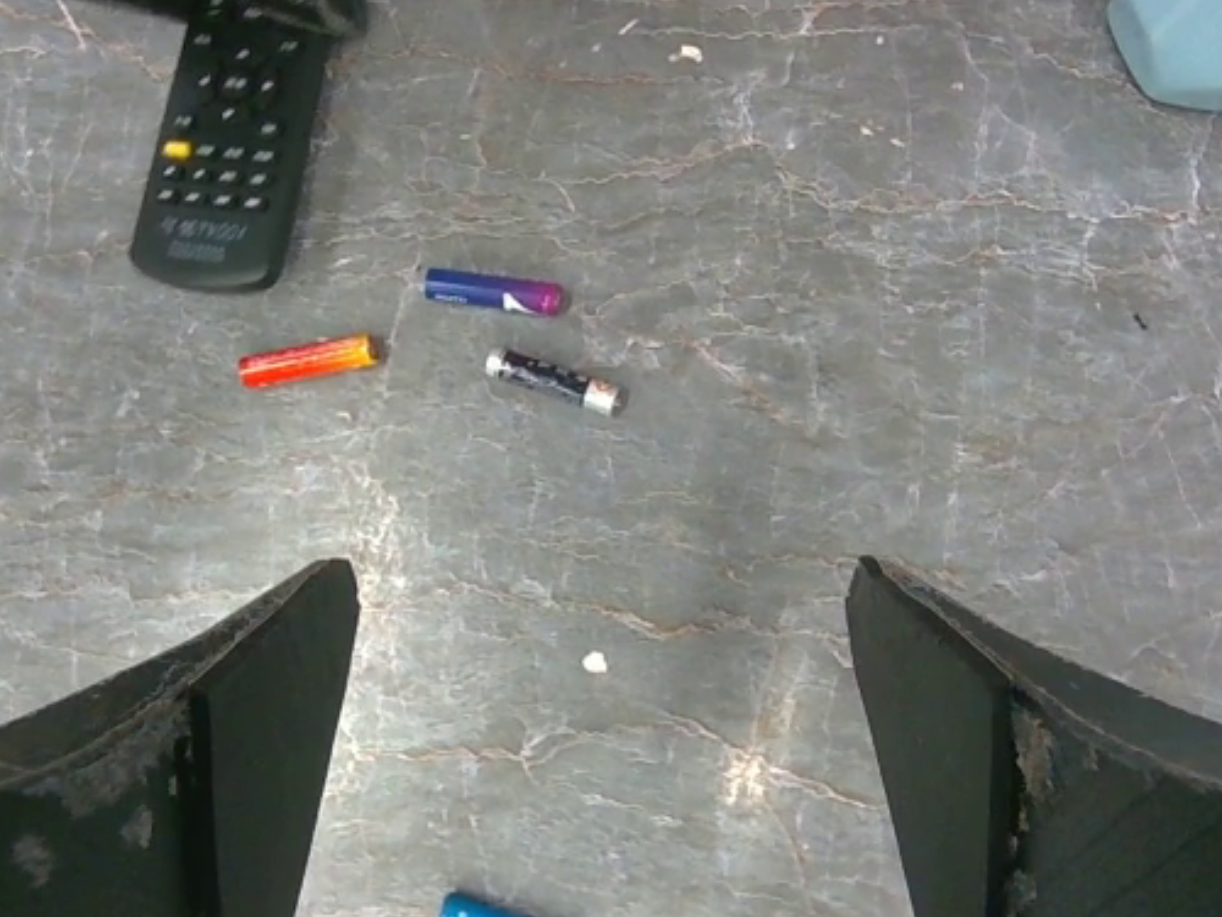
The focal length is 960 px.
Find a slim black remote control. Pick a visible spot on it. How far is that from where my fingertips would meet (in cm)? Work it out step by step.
Where the fingertips would meet: pixel (597, 583), depth ≈ 14.9 cm
Slim black remote control: pixel (216, 218), depth ≈ 29.4 cm
Ahead = object depth − fingertip depth = 29.4 − 14.9 = 14.5 cm
Right of the fingertips ≈ -12.0 cm
Down from the fingertips ≈ -9.5 cm
Total distance = √(ahead² + right² + down²) = √(14.5² + (-12.0)² + (-9.5)²) = 21.1 cm
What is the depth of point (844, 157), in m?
0.313
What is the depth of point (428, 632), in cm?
29.7
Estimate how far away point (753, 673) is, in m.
0.292
